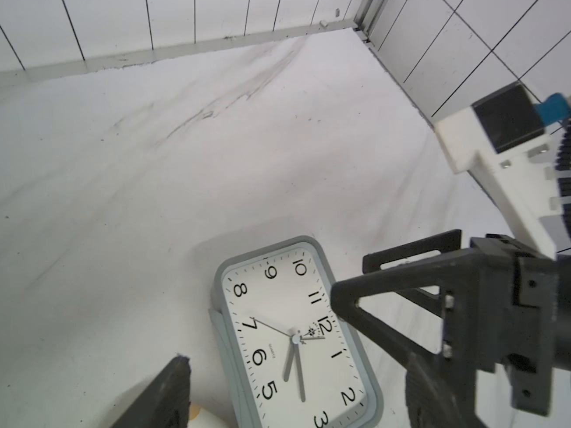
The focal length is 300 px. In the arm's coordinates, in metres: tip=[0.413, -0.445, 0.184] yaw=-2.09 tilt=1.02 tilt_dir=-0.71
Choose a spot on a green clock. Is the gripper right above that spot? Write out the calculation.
Green clock: at (304, 385)
Going straight down, the gripper lands at: (233, 375)
Offset right in the image ≈ 0.049 m
Offset up in the image ≈ -0.005 m
Image right, in the arm's axes = (cos(yaw), sin(yaw)) = (cos(-2.09), sin(-2.09)) = (-0.496, -0.868)
Image up, in the arm's axes = (-sin(yaw), cos(yaw)) = (0.868, -0.496)
Move = offset right × image right + offset up × image up = 0.049 × (-0.496, -0.868) + (-0.005) × (0.868, -0.496) = (-0.029, -0.040) m
Target = tip + move = (0.413, -0.445) + (-0.029, -0.040) = (0.384, -0.485) m
Length of the move = √((-0.029)² + (-0.040)²) = 0.049 m
Lined up (within 0.02 m)? 0.049 ≥ 0.02, so no
